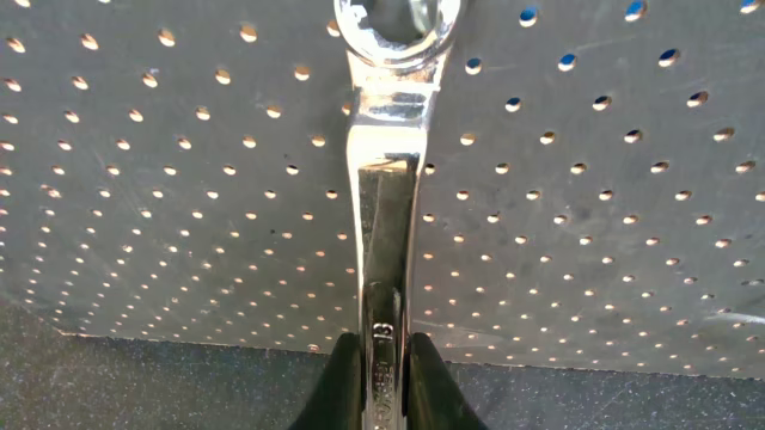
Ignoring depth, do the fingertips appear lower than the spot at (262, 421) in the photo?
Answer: No.
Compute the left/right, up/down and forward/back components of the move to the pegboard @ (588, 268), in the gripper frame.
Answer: 9.1 cm to the right, 2.4 cm down and 8.0 cm forward.
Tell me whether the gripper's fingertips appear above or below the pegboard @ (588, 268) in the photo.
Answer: Below.
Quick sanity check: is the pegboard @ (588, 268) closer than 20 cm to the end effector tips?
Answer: Yes.
